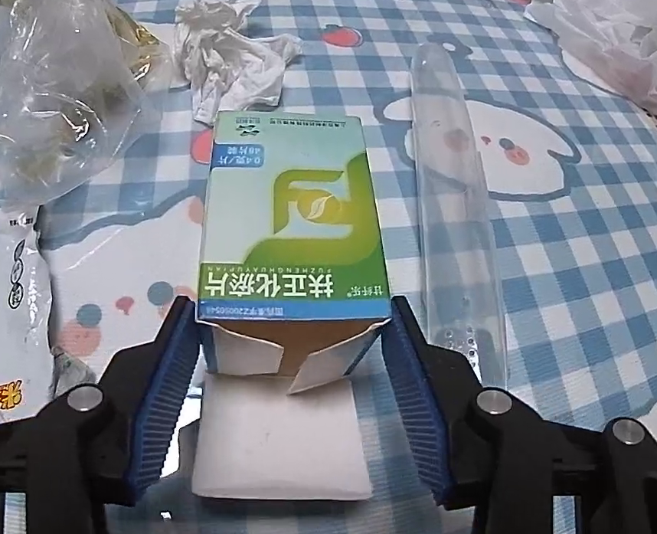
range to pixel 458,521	0.135m
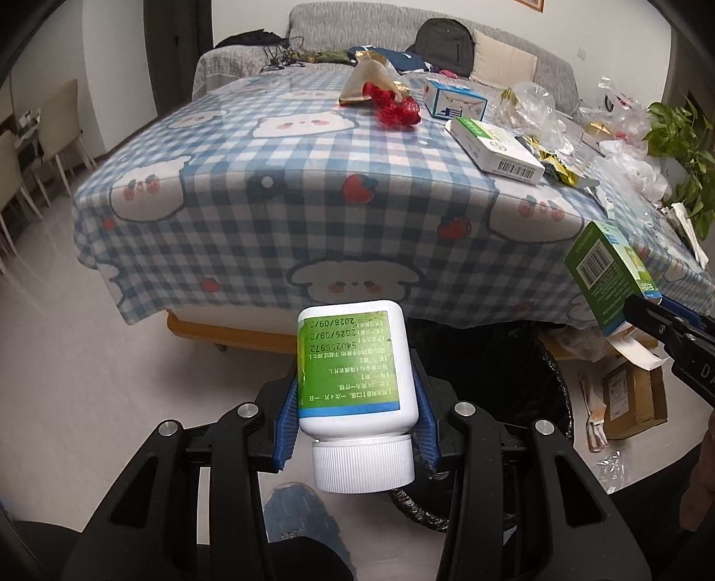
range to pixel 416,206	0.189m
